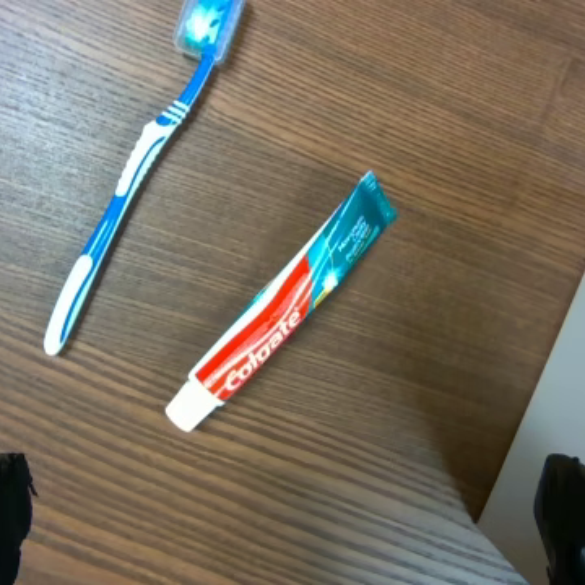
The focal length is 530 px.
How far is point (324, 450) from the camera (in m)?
0.263
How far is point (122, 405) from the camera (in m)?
0.251
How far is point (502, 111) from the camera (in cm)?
26.2
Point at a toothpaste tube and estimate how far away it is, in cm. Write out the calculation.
Pixel: (303, 285)
Edge pixels: (176, 424), (382, 195)
Apparent size = sqrt((382 - 176)**2 + (424 - 195)**2) = 308 px
Actual size ~ 14.2 cm
Depth = focal length * actual size / apparent size = 530 * 14.2 / 308 = 24.4 cm
